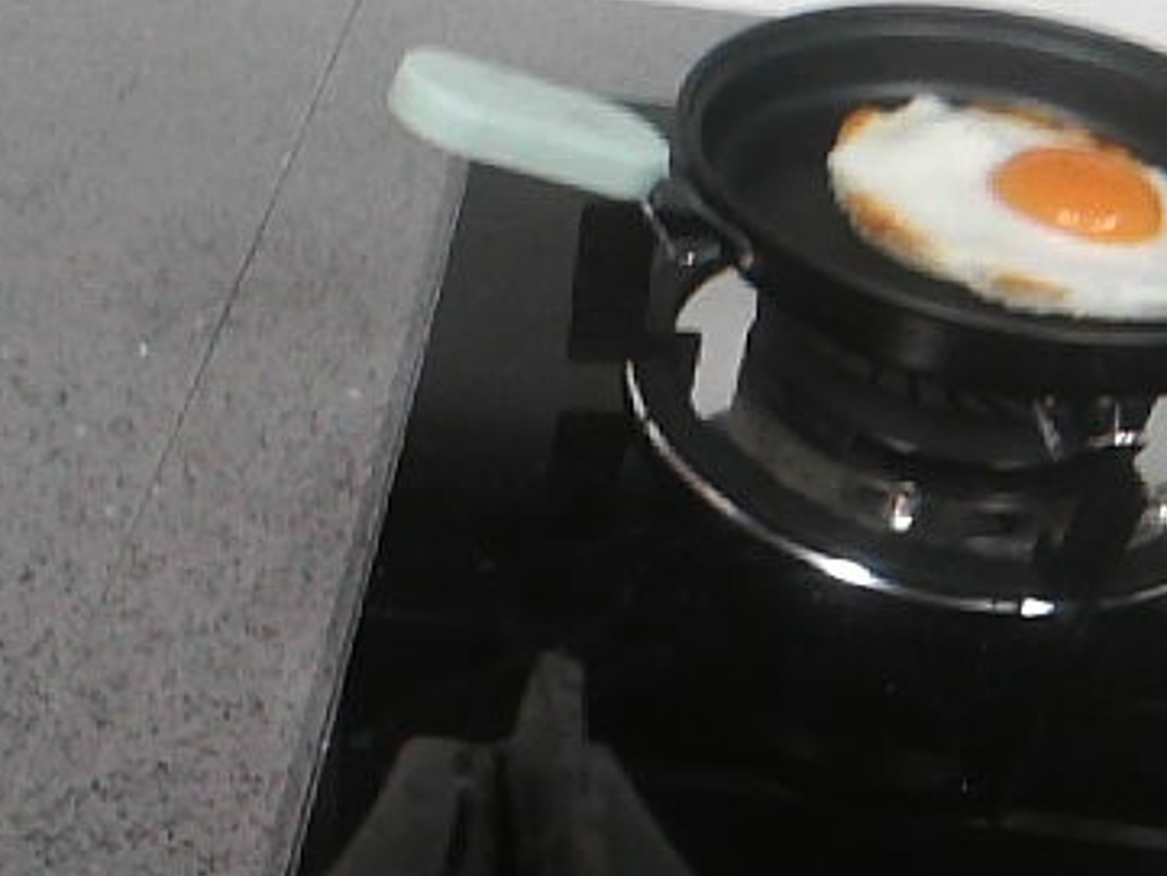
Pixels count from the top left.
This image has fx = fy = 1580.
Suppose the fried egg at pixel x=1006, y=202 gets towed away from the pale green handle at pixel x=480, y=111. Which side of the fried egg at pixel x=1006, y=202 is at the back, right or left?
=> Left
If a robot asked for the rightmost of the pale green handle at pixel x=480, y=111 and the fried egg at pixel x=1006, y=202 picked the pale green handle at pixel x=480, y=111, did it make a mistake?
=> Yes
